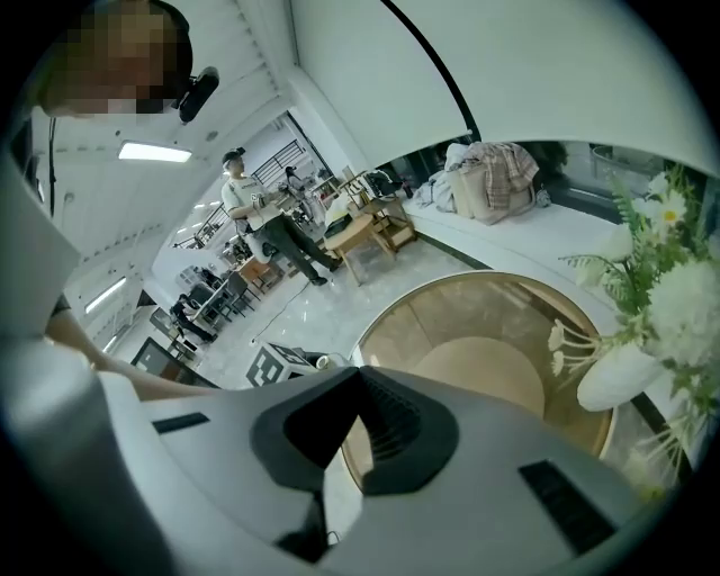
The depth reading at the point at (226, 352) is 8.2 feet.
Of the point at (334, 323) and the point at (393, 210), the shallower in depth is the point at (334, 323).
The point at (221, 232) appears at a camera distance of 11.0 feet.
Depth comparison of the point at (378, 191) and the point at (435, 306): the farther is the point at (378, 191).
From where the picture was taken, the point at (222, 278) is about 12.3 feet away.
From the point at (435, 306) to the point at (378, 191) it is 3.7 feet.
